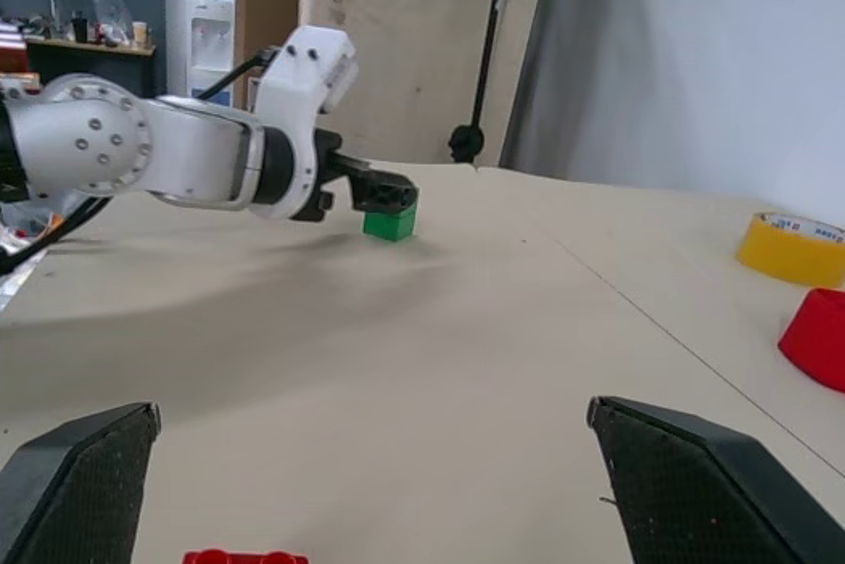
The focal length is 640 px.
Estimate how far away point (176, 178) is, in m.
0.351
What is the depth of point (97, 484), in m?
0.078
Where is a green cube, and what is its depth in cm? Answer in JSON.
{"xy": [388, 228], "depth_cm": 50.0}
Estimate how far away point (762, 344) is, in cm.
41.7
